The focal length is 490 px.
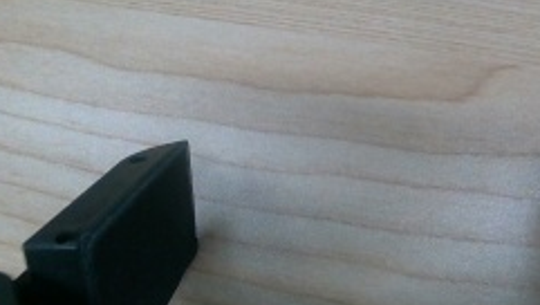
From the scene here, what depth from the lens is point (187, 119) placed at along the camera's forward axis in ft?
0.504

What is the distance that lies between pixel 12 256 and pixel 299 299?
0.084m

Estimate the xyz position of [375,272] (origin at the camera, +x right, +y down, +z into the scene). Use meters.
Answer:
(0.029, 0.033, 0.129)

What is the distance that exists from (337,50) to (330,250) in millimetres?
63

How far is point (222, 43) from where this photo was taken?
16.1 centimetres

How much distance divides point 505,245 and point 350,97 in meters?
0.061

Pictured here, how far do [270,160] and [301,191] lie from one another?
0.013 metres

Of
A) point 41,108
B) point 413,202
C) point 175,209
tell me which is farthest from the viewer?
point 41,108

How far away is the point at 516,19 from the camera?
14.7cm

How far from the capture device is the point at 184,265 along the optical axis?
0.341 feet

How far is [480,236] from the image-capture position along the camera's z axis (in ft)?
0.417

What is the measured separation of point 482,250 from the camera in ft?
0.413

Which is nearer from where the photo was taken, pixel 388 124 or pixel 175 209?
pixel 175 209

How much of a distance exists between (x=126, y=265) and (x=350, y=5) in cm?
11.3

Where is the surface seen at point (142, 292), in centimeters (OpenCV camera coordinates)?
(-2.1, 2.4, 8.6)

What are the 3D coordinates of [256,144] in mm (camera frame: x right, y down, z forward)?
(-4, -2, 147)

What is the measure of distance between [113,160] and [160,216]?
0.069 metres

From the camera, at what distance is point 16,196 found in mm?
155

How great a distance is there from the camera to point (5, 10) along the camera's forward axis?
0.179m

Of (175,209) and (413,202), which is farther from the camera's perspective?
(413,202)

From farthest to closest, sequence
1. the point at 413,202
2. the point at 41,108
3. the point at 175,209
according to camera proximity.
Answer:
the point at 41,108
the point at 413,202
the point at 175,209

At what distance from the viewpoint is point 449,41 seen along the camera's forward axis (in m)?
0.148

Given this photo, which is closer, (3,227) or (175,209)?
(175,209)
